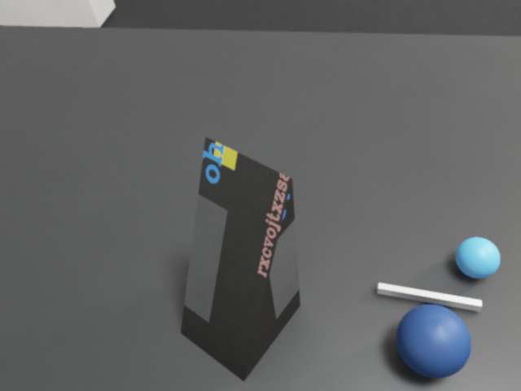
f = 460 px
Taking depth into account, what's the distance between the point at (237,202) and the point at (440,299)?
roughly 15.1 cm
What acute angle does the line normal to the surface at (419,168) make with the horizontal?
roughly 90°
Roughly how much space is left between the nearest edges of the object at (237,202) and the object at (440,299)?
roughly 5.0 cm
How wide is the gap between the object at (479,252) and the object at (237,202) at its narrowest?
roughly 10.6 cm
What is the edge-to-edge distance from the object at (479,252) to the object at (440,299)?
roughly 1.4 cm
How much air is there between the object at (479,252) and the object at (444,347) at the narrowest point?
roughly 3.8 cm
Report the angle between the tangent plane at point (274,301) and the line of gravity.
roughly 0°
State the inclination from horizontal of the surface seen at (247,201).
roughly 64°
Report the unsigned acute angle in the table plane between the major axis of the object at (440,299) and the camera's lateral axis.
roughly 14°
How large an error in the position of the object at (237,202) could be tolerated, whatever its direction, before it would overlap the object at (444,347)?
roughly 6.2 cm
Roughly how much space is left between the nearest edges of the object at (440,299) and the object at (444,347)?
roughly 1.7 cm
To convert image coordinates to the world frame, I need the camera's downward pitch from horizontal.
roughly 50°
